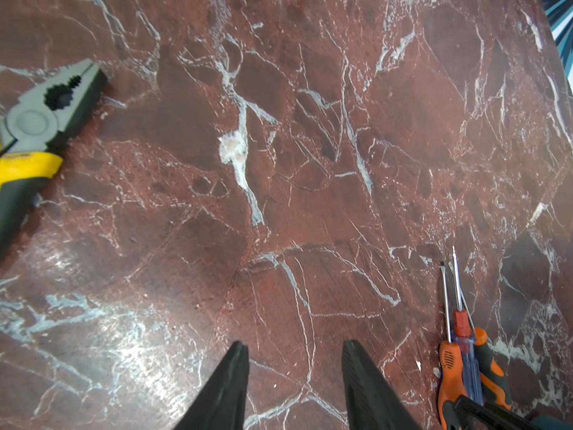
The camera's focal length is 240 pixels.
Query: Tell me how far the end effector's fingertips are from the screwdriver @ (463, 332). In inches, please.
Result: around 8.7 in
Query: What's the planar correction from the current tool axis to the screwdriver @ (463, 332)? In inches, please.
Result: 6.5 in right and 4.4 in down
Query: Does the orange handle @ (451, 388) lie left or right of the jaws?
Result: right
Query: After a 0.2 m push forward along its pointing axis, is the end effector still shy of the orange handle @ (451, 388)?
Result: no
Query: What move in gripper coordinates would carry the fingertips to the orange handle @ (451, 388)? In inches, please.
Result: 5.8 in right, 5.9 in down and 2.7 in forward
